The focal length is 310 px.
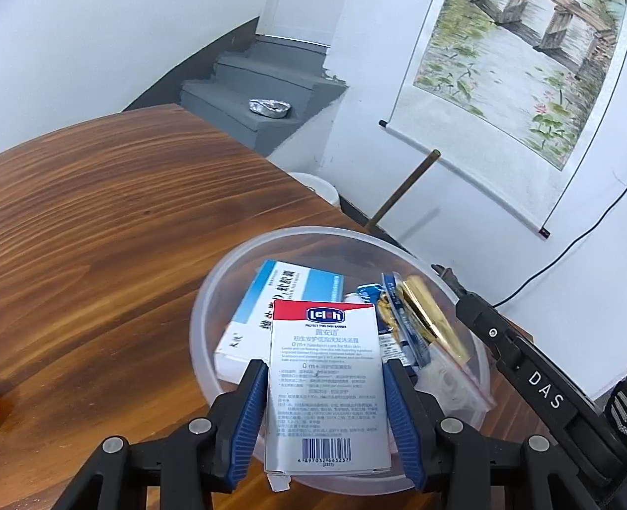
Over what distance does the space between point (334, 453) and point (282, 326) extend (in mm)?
56

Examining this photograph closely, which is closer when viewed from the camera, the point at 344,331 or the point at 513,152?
the point at 344,331

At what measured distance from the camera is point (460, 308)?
177 millimetres

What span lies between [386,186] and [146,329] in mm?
1254

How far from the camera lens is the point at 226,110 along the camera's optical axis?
1326mm

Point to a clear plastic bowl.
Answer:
[277,241]

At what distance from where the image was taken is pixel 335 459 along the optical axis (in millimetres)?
88

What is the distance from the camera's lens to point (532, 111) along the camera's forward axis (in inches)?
29.25

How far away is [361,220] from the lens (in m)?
1.434

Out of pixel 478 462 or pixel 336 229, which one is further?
pixel 336 229

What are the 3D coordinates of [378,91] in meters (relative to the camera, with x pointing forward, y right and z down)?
(1.181, 0.277, -0.727)

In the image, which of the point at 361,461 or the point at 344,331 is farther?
the point at 344,331

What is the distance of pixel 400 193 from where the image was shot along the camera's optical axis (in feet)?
3.062

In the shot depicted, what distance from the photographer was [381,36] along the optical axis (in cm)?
106.2

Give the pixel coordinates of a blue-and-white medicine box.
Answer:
[266,302]

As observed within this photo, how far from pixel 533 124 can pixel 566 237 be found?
403 millimetres

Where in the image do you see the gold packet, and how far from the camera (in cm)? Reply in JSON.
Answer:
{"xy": [431, 320], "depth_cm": 20.8}

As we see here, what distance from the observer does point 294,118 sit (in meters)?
1.305

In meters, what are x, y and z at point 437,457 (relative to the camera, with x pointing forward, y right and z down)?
(0.060, 0.031, 0.050)

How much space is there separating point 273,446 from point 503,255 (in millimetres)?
1156

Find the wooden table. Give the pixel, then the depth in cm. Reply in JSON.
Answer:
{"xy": [78, 230], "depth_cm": 25.7}
